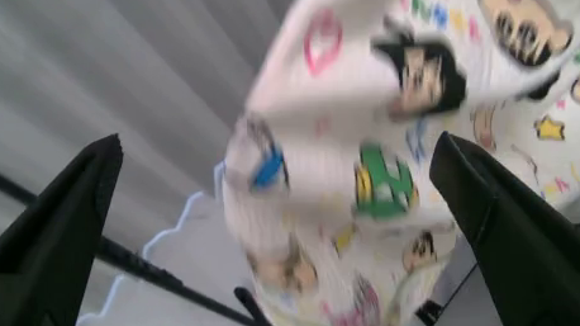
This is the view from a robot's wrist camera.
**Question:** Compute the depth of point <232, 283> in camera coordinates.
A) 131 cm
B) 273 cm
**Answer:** A

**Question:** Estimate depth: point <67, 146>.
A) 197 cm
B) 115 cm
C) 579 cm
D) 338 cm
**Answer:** B

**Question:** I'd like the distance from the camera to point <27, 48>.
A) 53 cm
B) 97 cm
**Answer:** B

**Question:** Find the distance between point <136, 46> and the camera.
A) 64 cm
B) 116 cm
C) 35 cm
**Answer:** B

